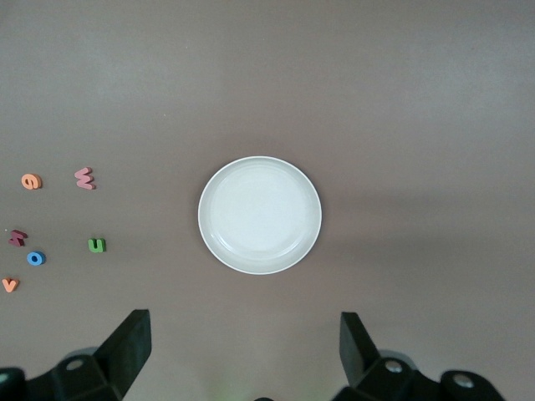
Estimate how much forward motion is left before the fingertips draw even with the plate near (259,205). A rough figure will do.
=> 37 centimetres
